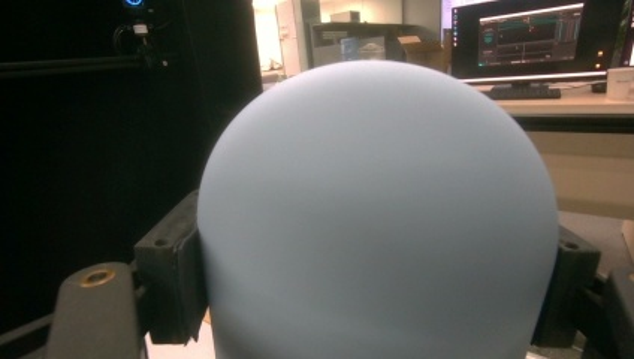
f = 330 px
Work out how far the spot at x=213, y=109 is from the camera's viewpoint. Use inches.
Approx. 50.3 inches
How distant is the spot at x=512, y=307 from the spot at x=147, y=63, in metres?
Approx. 1.325 metres
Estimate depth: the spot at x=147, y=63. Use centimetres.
Approx. 114.1 centimetres
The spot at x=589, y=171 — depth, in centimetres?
Approx. 115.6 centimetres
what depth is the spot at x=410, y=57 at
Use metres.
Approx. 1.508 metres
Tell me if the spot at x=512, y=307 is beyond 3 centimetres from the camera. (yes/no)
Yes
